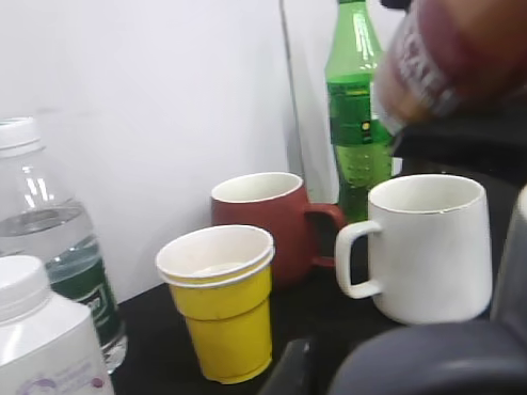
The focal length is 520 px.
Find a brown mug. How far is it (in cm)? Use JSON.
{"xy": [270, 202], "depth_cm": 40.5}
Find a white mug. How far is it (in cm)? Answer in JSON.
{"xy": [427, 228], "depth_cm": 33.4}
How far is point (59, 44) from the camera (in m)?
0.382
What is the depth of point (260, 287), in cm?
31.3
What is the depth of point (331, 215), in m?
0.421
